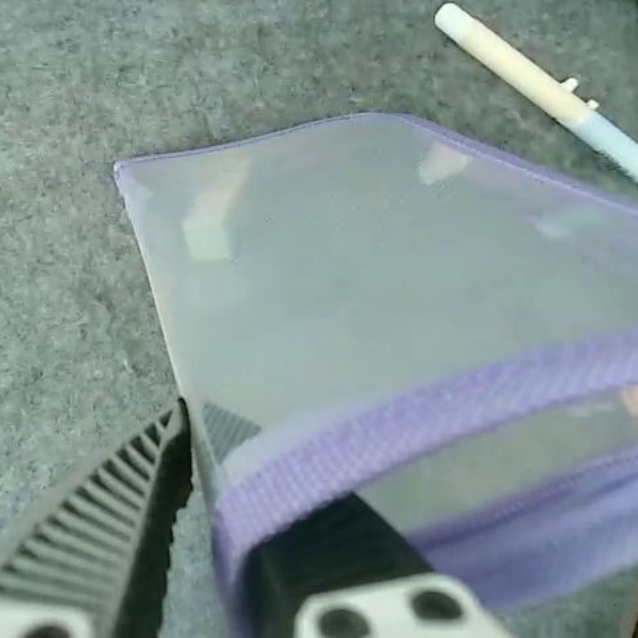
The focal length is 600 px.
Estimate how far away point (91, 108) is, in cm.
27.5
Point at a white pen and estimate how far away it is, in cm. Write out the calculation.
Location: (541, 87)
Edge pixels: (547, 113), (574, 78)
Size in the image = √((574 - 547)² + (113 - 78)²) = 44 px
True size ≈ 2.0 cm
Depth = focal length · true size / size in the image = 600 · 2.0 / 44 = 27.3 cm
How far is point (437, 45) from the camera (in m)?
0.28
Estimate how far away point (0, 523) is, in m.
0.27
